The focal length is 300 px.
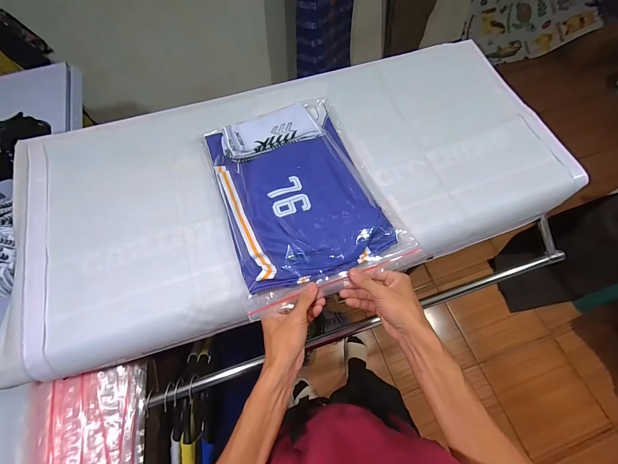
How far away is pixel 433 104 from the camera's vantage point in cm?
63.4

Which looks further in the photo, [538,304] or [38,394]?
[538,304]

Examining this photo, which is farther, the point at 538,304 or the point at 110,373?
the point at 538,304

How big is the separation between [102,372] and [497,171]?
0.814m

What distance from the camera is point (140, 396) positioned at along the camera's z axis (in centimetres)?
52.9

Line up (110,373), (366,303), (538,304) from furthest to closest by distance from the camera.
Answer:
(538,304) → (110,373) → (366,303)

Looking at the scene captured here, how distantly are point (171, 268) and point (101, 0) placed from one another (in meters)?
1.346

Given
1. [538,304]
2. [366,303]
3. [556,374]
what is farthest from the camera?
[538,304]

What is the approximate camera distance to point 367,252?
19.20 inches

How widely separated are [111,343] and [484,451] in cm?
52.9

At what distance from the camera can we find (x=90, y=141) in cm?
58.9

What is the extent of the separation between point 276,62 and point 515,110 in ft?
4.473

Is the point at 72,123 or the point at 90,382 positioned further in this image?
the point at 72,123

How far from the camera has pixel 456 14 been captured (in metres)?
1.907

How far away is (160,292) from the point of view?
1.601ft

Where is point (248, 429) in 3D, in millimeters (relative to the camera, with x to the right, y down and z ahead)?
(-75, 245, 373)

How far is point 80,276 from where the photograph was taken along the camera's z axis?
490 millimetres

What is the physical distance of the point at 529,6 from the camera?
6.513 ft

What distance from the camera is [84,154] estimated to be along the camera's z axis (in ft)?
1.893

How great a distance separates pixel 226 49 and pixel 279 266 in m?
1.515

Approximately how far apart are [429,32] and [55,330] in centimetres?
242.9

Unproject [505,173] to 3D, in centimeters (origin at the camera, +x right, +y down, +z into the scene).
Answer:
(38.1, -11.4, 58.6)

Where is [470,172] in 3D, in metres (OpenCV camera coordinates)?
(0.316, -0.117, 0.590)
